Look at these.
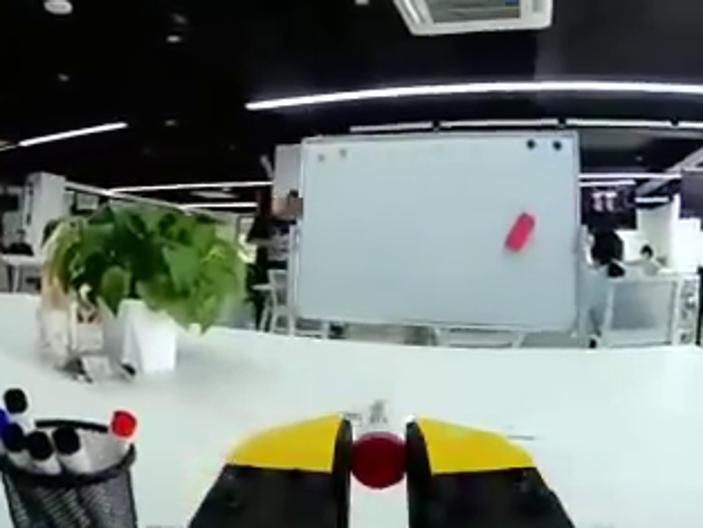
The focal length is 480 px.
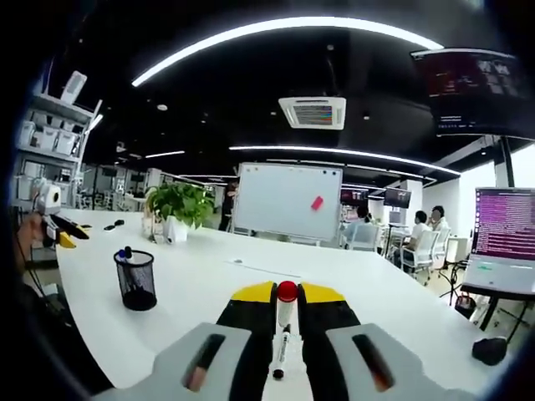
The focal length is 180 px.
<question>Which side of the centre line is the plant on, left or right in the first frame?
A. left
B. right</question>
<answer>A</answer>
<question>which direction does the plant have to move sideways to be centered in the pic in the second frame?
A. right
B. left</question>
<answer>A</answer>
